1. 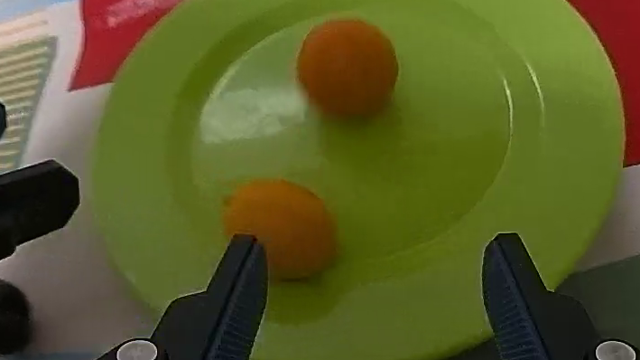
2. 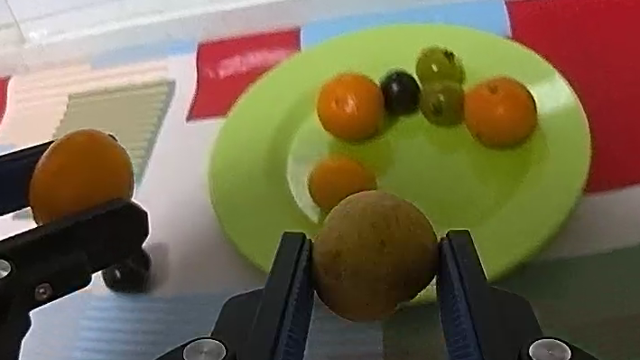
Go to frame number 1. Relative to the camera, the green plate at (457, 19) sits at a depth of 25.4 cm.
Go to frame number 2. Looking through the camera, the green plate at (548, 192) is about 27.0 cm away.
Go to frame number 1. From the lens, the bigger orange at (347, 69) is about 21.7 cm away.
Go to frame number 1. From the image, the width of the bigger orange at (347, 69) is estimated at 4.1 cm.
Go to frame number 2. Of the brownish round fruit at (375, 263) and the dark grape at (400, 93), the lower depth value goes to the brownish round fruit.
